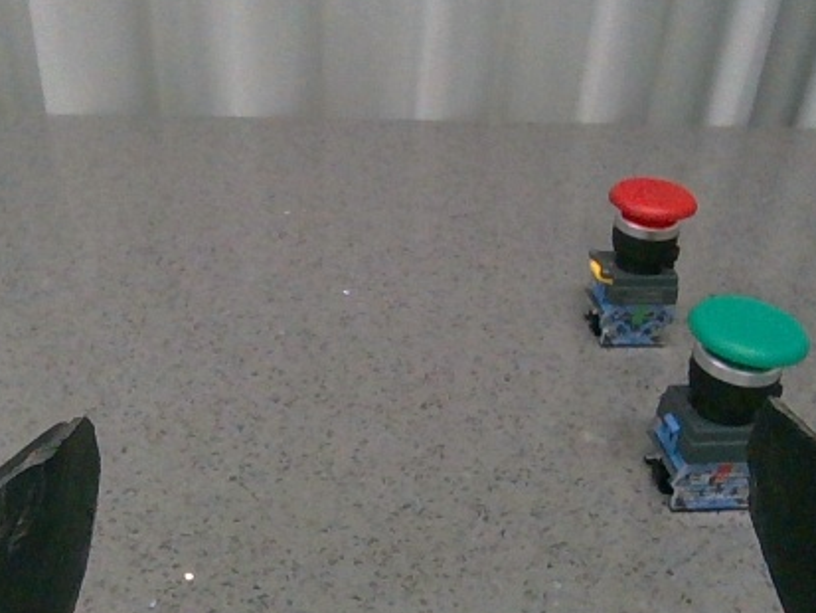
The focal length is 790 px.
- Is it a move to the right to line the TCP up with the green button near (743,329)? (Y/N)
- Y.
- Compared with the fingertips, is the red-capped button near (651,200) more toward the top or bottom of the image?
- Top.
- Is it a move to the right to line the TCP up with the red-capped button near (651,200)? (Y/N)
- Y.
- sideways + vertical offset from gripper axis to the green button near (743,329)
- 126 millimetres to the right, 82 millimetres down.
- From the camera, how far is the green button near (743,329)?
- About 263 millimetres.
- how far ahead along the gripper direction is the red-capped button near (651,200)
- About 242 millimetres.
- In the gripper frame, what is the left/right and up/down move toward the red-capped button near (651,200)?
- 131 millimetres to the right, 82 millimetres down.
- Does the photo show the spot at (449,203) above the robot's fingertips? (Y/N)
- Y.
